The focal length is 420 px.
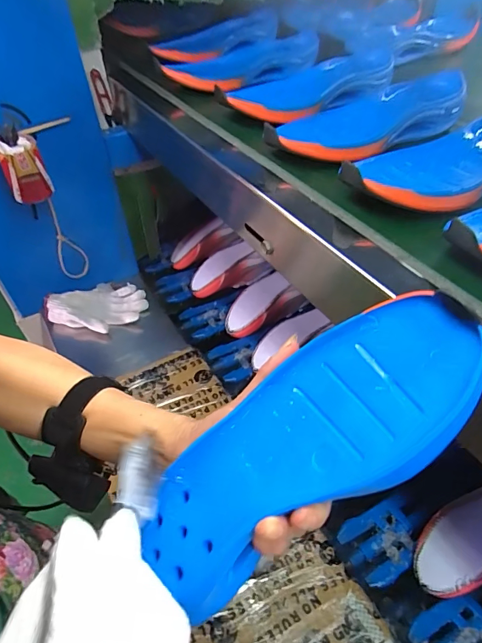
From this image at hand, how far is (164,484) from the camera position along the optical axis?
0.28m

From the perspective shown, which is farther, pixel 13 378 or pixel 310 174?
pixel 310 174

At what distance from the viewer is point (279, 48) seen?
29.10 inches

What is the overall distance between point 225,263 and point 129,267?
25.7cm

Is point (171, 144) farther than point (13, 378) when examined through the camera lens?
Yes

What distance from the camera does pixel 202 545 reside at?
245mm

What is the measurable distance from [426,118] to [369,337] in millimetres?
402

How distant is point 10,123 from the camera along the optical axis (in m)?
0.72

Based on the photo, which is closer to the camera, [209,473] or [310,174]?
[209,473]

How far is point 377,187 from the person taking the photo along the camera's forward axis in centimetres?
39.9

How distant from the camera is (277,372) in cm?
28.7

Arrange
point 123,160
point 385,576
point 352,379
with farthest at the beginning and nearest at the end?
1. point 123,160
2. point 385,576
3. point 352,379

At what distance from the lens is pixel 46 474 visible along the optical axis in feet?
1.19

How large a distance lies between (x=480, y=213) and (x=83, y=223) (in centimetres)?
84.6

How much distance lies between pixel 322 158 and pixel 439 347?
1.070 feet

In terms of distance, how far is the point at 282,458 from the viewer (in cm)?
25.7

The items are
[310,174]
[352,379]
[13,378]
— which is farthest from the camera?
[310,174]

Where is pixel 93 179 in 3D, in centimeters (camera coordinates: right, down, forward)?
(-30.9, -28.8, 92.0)

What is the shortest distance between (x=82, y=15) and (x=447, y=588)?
3.307 feet

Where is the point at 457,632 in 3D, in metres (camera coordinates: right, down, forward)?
(0.272, 0.393, 0.491)

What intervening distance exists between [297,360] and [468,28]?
32.65 inches

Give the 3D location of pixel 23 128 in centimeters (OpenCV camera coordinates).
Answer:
(-36.0, -31.2, 73.8)

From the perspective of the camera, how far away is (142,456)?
252mm
